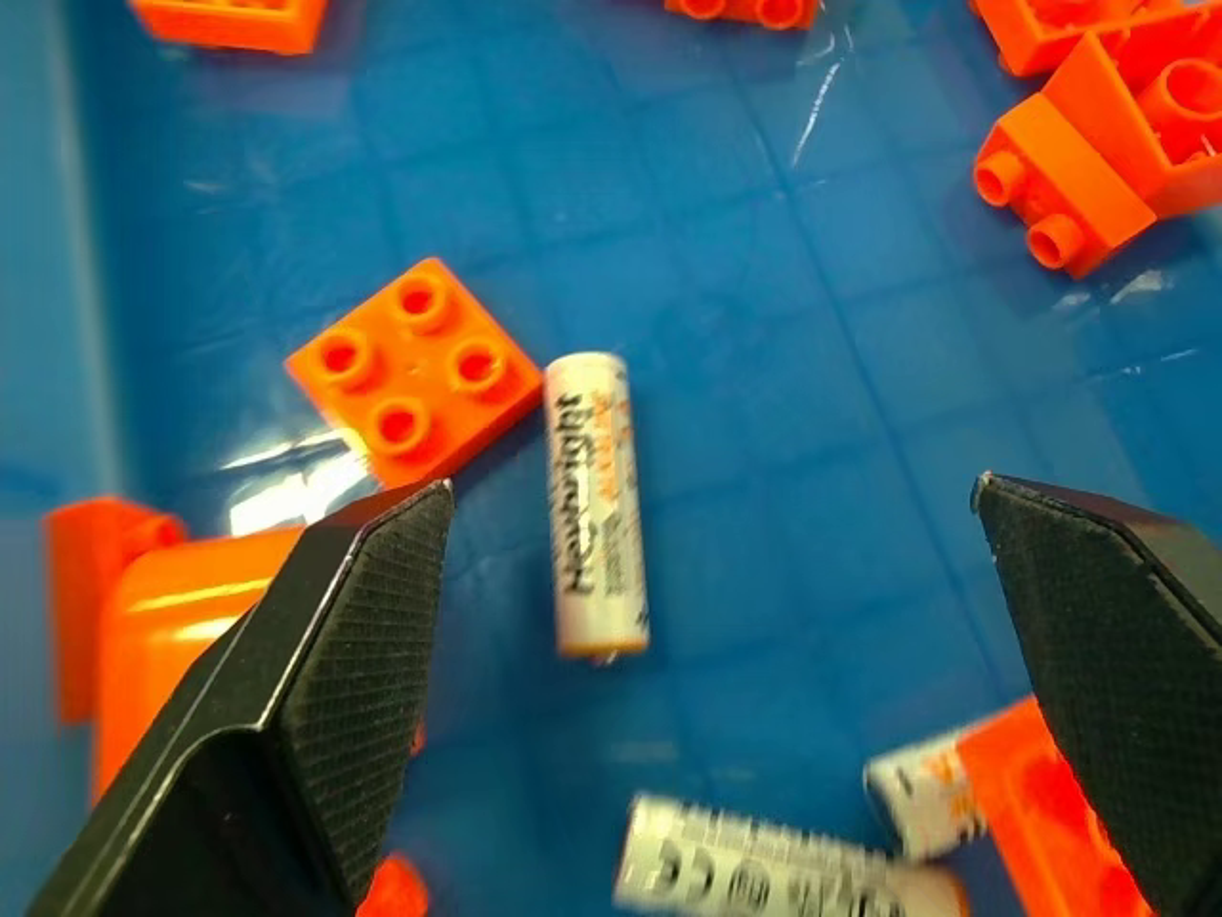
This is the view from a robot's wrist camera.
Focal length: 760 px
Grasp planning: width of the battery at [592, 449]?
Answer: 1.4 centimeters
